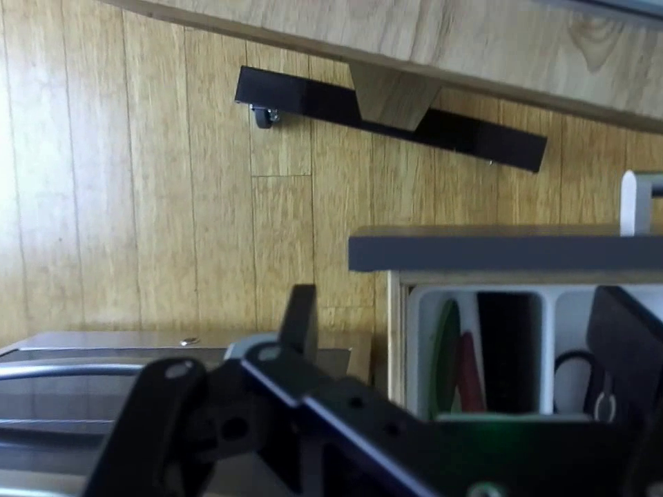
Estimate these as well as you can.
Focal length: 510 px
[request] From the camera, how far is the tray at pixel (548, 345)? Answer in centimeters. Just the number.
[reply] 34.5
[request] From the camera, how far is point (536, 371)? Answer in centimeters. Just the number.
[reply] 35.5
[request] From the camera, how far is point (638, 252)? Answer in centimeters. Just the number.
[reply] 25.6
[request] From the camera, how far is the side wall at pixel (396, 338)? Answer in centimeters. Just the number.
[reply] 32.5
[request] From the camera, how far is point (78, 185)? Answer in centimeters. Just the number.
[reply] 123.3
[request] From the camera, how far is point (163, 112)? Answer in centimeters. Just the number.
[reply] 120.0
